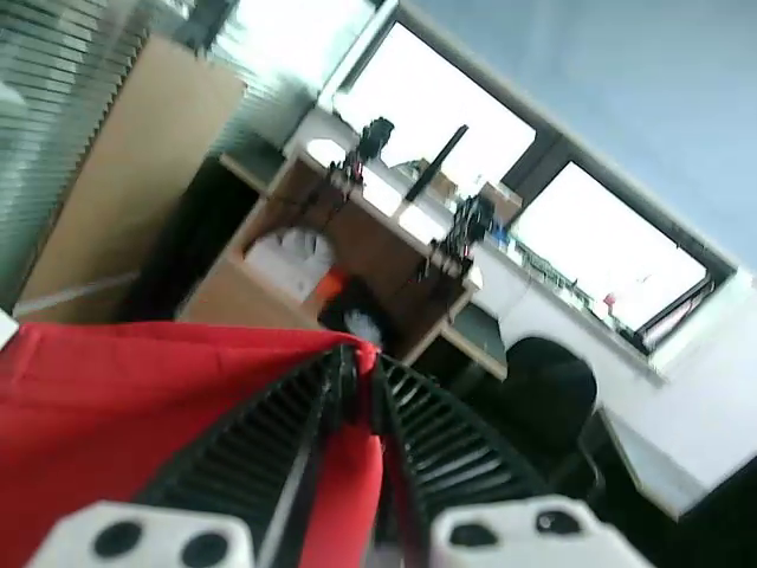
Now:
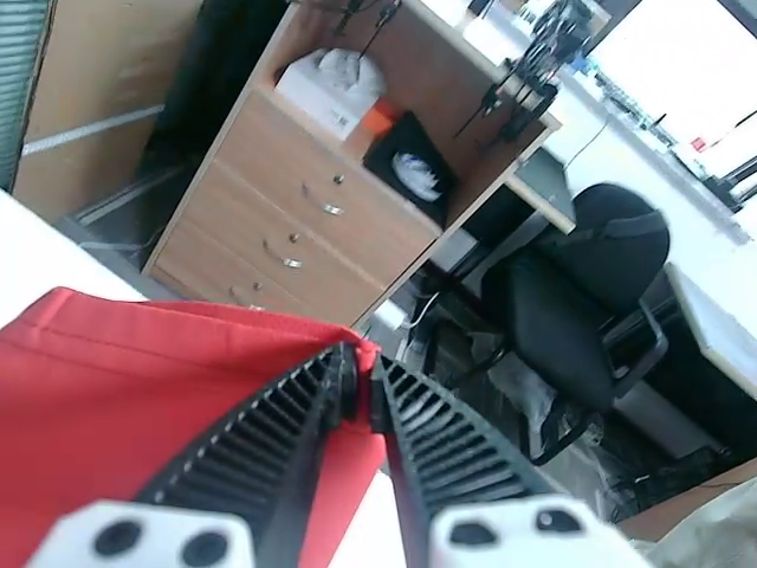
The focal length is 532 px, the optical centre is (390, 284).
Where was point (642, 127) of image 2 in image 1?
[560, 287]
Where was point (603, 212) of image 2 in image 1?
[535, 361]
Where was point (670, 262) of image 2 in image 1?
[600, 406]
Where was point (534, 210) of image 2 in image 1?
[469, 358]
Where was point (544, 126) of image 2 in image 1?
[464, 289]
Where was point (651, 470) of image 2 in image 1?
out of view
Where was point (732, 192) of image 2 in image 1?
[645, 342]
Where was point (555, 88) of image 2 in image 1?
[471, 261]
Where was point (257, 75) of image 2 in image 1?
[229, 248]
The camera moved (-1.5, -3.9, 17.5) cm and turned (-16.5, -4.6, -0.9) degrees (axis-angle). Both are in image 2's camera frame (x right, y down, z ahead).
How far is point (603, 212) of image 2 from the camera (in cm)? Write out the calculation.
Match in image 1: (535, 361)
Lens distortion: small
Corrected for the turn = (535, 361) rotated by (16.5, 4.6, 0.9) degrees = (582, 209)
Shift in x = 582 - 603 = -21 px
Pixels from centre = 582 - 390 = 192 px
Depth = (focal length · move right - pixels from centre · move ahead) / shift = (532 · (-1.5) - 192 · 17.5) / (-21) = (-798 - 3360) / (-21) = -4158 / (-21) = 198.0 cm
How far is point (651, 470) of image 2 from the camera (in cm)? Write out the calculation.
Match in image 1: out of view, so can't triangulate
Depth ≈ 213.0 cm
